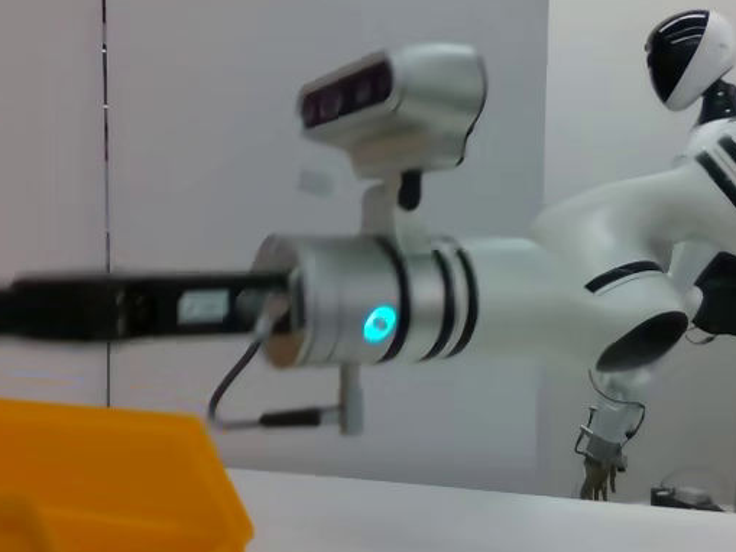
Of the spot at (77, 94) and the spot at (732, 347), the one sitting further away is the spot at (732, 347).
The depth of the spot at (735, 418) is 7 feet.
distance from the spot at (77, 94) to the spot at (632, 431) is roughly 5 feet
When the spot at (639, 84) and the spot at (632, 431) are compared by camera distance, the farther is the spot at (639, 84).
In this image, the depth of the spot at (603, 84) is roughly 7 feet.
